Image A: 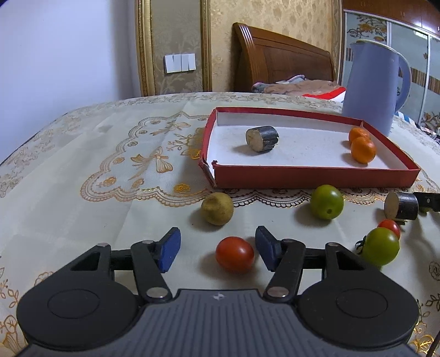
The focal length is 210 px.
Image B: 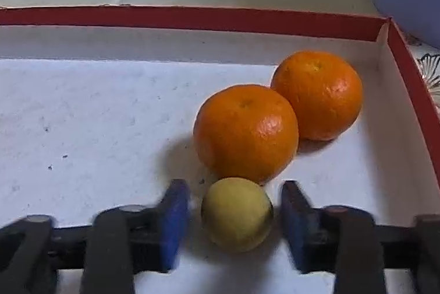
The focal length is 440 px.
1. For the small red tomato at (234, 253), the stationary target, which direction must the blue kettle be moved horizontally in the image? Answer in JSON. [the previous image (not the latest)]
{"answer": "left"}
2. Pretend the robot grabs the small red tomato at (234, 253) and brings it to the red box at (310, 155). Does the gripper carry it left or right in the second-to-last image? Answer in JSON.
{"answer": "right"}
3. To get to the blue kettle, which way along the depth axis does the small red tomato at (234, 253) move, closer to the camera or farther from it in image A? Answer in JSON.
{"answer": "farther"}
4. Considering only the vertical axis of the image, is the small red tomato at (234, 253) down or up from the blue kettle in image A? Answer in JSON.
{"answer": "down"}
